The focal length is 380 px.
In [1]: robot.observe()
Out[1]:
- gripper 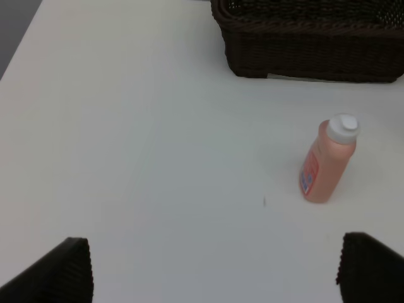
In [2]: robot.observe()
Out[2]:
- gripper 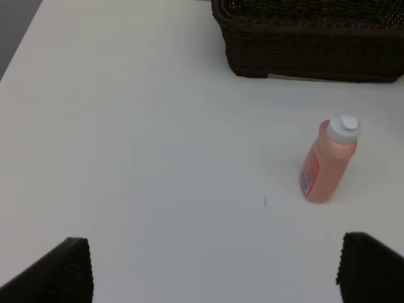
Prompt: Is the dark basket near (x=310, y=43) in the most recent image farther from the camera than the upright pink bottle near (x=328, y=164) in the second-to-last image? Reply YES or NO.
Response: YES

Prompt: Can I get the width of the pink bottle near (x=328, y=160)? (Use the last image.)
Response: about 39mm

